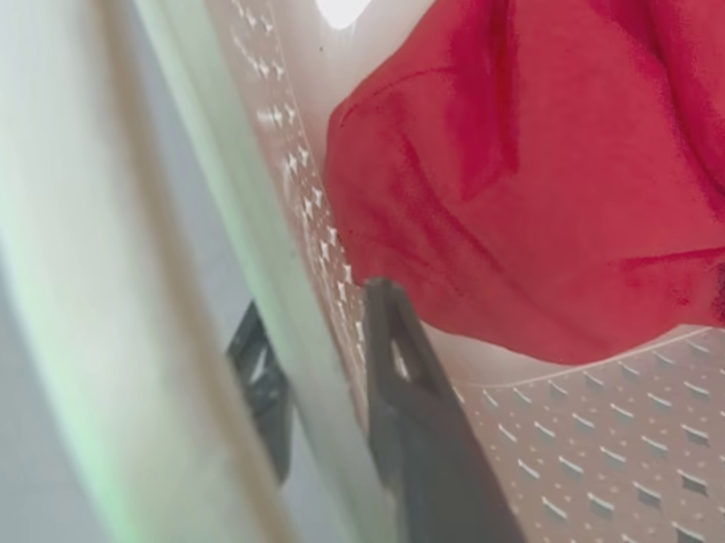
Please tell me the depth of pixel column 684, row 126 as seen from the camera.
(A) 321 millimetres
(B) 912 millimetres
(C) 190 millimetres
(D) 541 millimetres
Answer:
(C)
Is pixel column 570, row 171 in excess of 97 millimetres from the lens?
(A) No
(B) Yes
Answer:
(B)
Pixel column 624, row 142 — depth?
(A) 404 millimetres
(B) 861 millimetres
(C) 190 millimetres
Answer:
(C)
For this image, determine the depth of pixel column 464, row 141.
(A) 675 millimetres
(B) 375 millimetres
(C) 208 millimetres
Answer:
(C)
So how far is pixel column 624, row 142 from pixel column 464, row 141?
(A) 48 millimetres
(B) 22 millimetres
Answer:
(A)
